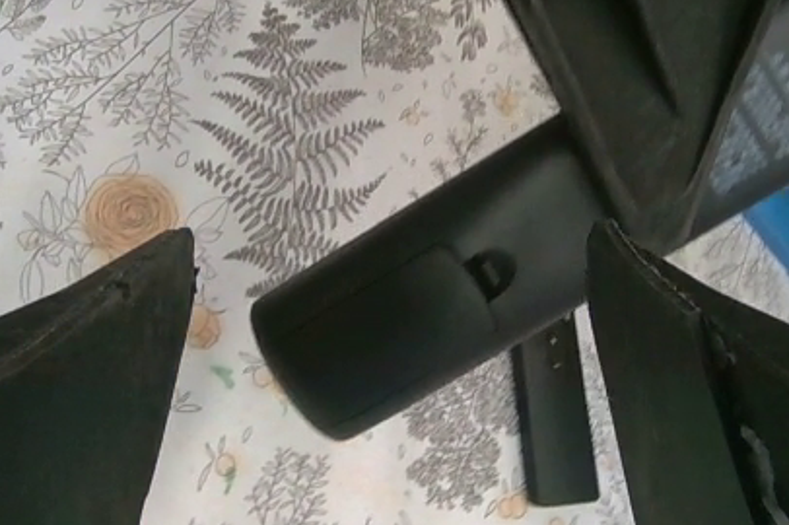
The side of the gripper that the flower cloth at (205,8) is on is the left.
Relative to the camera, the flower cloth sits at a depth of 15.2 in.
